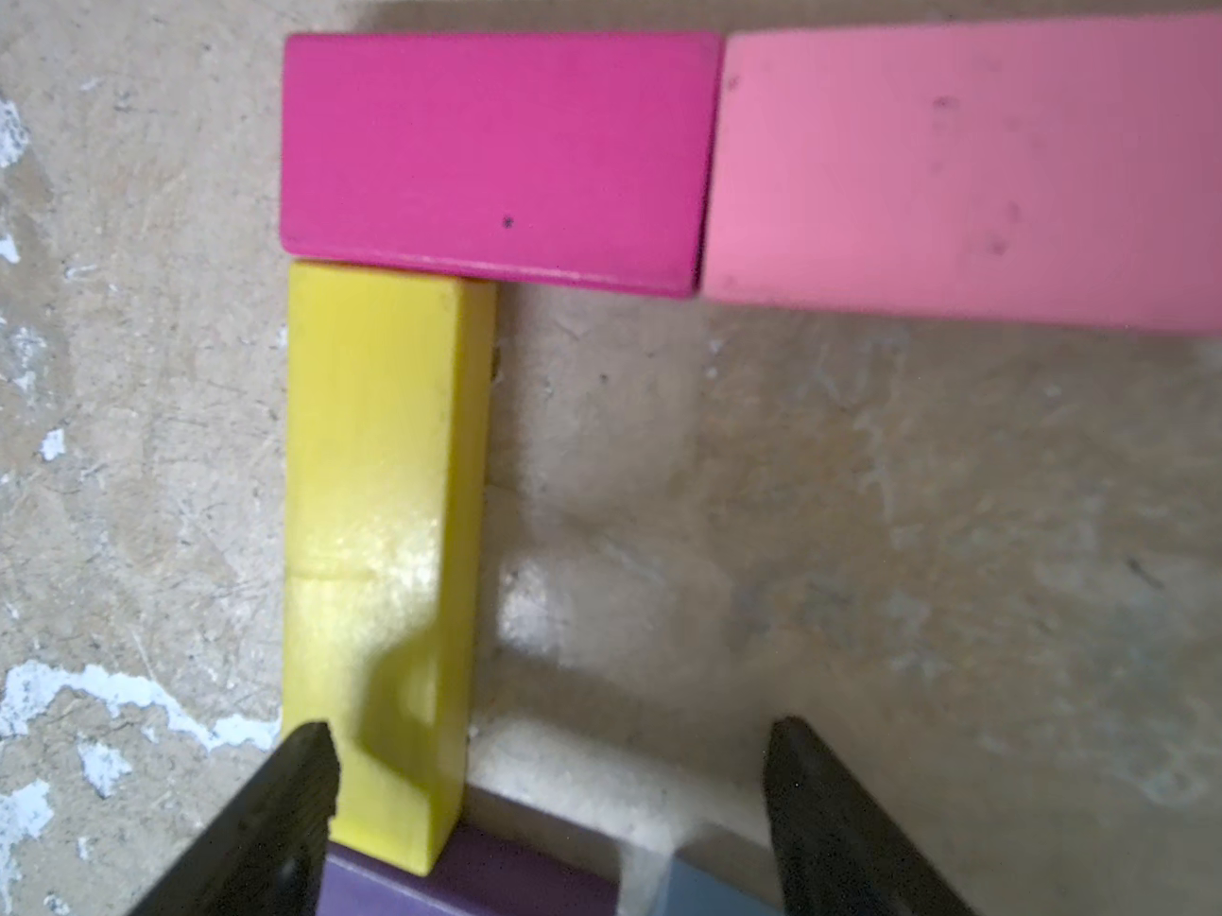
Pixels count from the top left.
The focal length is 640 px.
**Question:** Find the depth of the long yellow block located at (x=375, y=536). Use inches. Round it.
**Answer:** The depth is 4 in.

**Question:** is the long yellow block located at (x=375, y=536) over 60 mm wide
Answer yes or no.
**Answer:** No.

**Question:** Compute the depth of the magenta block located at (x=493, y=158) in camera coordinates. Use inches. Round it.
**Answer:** Roughly 3 in.

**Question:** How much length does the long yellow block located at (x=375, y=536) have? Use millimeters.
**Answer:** I'd say 88 mm.

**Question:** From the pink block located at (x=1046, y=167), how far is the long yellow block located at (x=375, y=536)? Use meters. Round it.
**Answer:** About 0.09 m.

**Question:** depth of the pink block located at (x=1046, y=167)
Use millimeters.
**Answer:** Roughly 65 mm.

